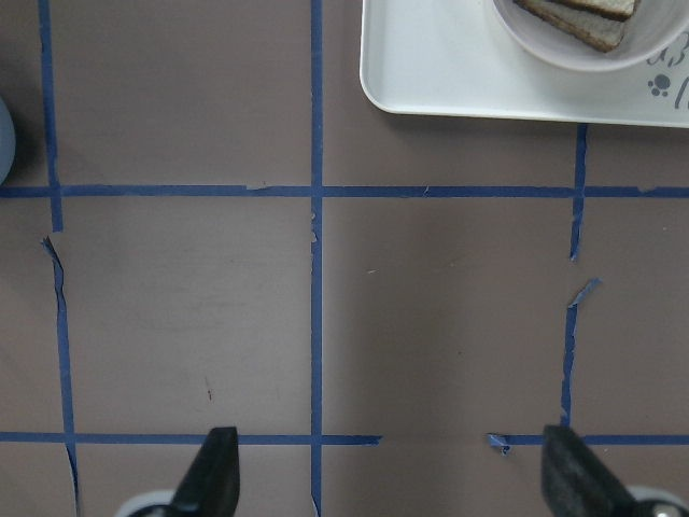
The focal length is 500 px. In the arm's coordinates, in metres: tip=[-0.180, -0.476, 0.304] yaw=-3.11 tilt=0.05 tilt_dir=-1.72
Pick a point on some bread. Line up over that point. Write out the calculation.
Bread: pixel (601, 32)
Where the gripper would land: (360, 299)
Error right in the picture ≈ 0.208 m
Error up in the picture ≈ 0.231 m
Picture right, in the arm's axes = (cos(yaw), sin(yaw)) = (cos(-3.11), sin(-3.11)) = (-1.000, -0.032)
Picture up, in the arm's axes = (-sin(yaw), cos(yaw)) = (0.032, -1.000)
Move = error right × picture right + error up × picture up = 0.208 × (-1.000, -0.032) + 0.231 × (0.032, -1.000) = (-0.201, -0.238) m
New position = tip + move = (-0.180, -0.476) + (-0.201, -0.238) = (-0.381, -0.714) m
Length of the move = √((-0.201)² + (-0.238)²) = 0.312 m
Lined up before moving (within 0.02 m)? 0.312 ≥ 0.02, so no
